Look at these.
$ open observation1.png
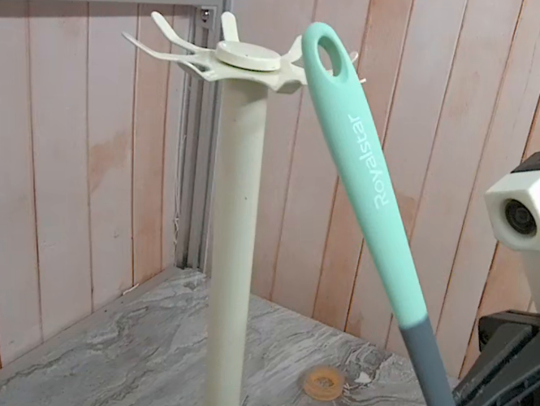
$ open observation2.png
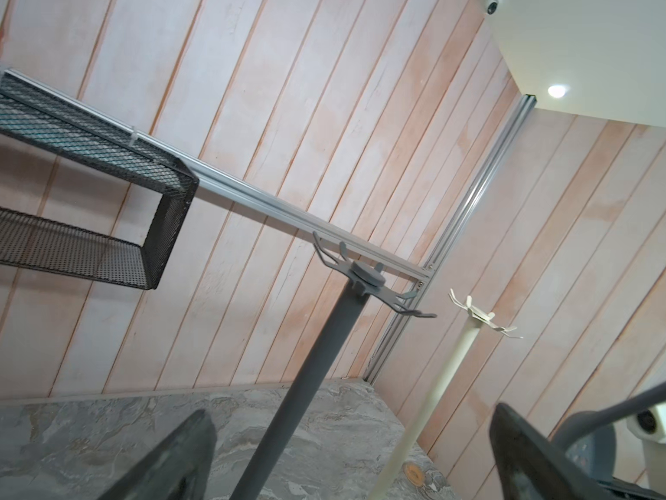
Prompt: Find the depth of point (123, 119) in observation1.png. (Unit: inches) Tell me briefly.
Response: Close to 28.9 in.

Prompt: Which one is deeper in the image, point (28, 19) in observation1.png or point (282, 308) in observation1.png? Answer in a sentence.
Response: That's point (282, 308) in observation1.png.

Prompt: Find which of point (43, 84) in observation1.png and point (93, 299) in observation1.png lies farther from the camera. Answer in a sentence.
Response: Point (93, 299) in observation1.png is further away.

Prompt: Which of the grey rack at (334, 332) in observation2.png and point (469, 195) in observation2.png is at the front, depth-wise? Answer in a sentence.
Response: The grey rack at (334, 332) in observation2.png is closer.

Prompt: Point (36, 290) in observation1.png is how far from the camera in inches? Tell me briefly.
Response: Somewhere near 27.7 in.

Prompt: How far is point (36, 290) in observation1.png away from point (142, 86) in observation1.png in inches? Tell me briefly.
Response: Roughly 9.6 in in a straight line.

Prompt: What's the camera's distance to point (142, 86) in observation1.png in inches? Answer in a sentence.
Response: Point (142, 86) in observation1.png sits about 29.3 in away.

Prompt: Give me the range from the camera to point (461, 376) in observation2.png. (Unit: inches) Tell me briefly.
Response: Around 30.8 in.

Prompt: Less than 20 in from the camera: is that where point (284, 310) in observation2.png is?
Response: no

